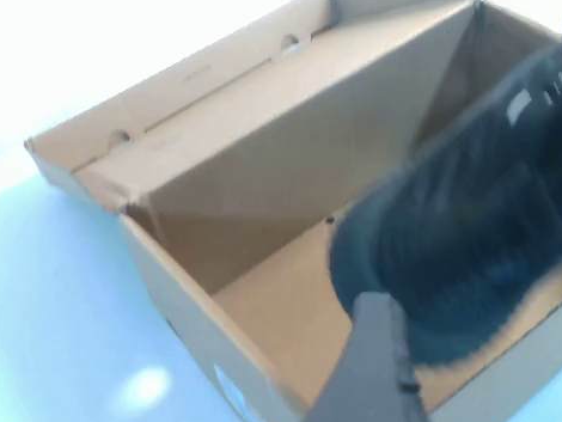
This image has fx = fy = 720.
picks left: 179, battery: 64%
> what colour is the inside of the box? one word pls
Brown
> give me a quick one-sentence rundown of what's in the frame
A cardboard box sits on a pale blue surface with a blurry dark blue, shiny object inside it and a dark gripper finger at the bottom edge.
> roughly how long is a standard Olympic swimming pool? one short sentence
An Olympic swimming pool is 50 metres long.
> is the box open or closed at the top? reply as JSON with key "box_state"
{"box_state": "open"}
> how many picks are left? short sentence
There are 179 picks left.
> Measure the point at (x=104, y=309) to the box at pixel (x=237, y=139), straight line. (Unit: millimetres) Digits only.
175
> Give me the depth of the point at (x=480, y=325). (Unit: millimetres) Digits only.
285
